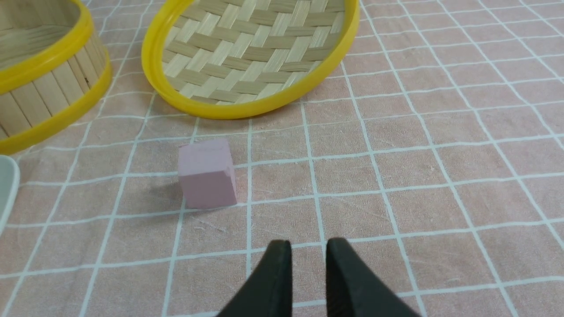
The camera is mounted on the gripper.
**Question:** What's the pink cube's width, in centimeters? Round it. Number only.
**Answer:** 4

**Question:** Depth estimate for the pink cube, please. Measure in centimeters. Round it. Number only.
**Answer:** 26

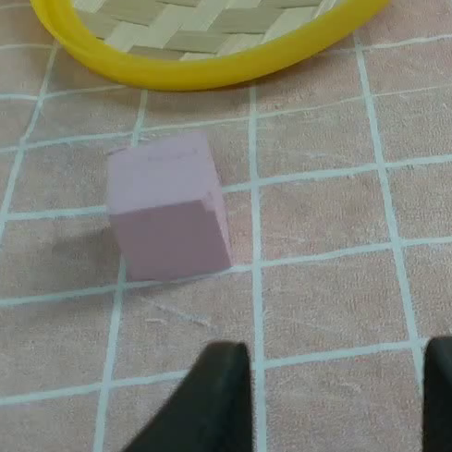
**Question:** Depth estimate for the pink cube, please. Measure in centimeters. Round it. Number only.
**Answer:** 26

